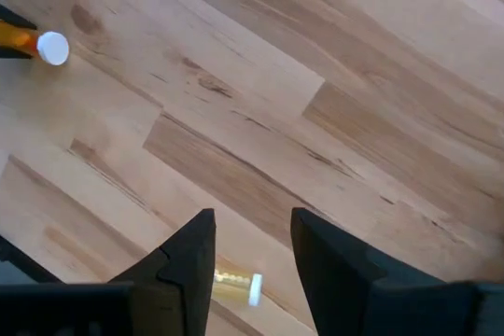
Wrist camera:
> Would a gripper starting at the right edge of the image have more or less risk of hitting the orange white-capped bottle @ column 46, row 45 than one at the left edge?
less
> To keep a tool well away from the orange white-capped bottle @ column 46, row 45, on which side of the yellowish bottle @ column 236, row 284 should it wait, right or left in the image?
right
